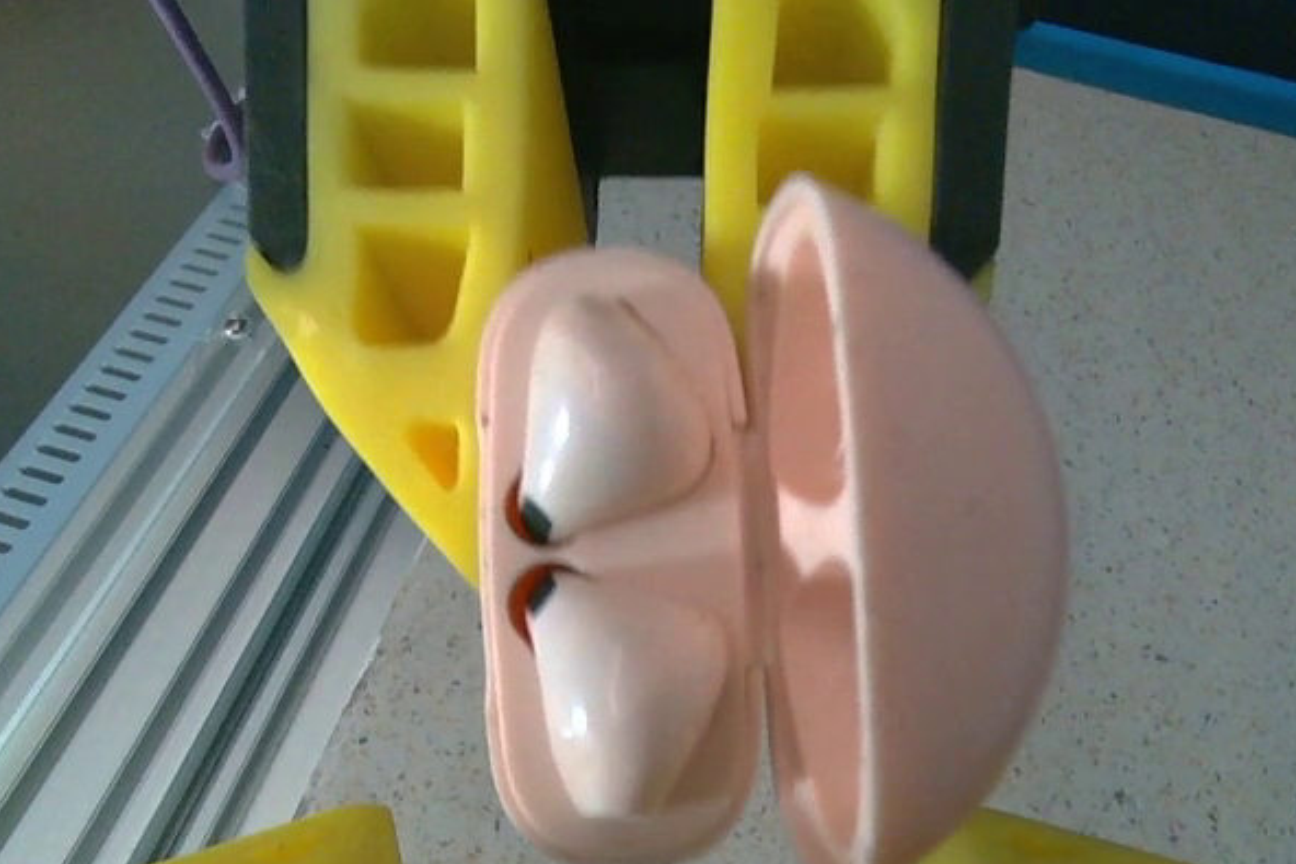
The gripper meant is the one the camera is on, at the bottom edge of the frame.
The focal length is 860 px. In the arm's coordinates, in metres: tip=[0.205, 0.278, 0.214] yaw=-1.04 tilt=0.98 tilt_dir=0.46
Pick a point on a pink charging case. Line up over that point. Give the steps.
Pink charging case: at (622, 823)
Going straight down, the gripper lands at: (655, 847)
Offset right in the picture ≈ -0.006 m
Offset up in the picture ≈ -0.005 m (measured in the arm's xy plane; from this camera angle, the point appears above the landing spot)
Picture right, in the arm's axes = (cos(yaw), sin(yaw)) = (cos(-1.04), sin(-1.04)) = (0.506, -0.862)
Picture up, in the arm's axes = (-sin(yaw), cos(yaw)) = (0.862, 0.506)
Move = offset right × picture right + offset up × picture up = -0.006 × (0.506, -0.862) + (-0.005) × (0.862, 0.506) = (-0.007, 0.003) m
Goal = tip + move = (0.205, 0.278) + (-0.007, 0.003) = (0.198, 0.281) m
Distance to move = √((-0.007)² + 0.003²) = 0.008 m
Lined up before the move (within 0.02 m)? 0.008 < 0.02, so yes
